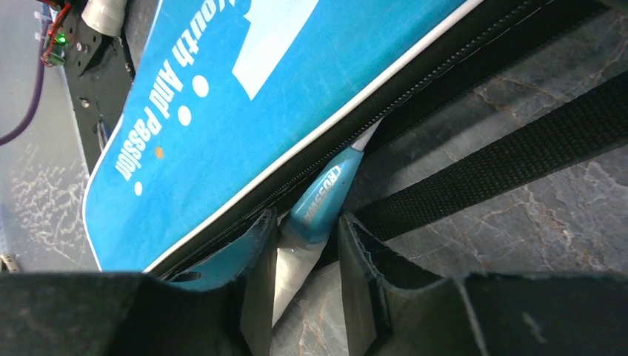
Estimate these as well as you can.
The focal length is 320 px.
What forward distance along the approach axis separates the fingertips from the blue cover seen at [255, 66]?
A) 49 millimeters B) 81 millimeters
B)
left/right distance from the fingertips to the blue cover
A) left 30 millimeters B) right 30 millimeters
A)
left/right distance from the fingertips to the black strap
A) left 96 millimeters B) right 96 millimeters
B)
If I'm looking through this camera, how far away is the black strap?
A) 112 millimeters B) 214 millimeters
A)
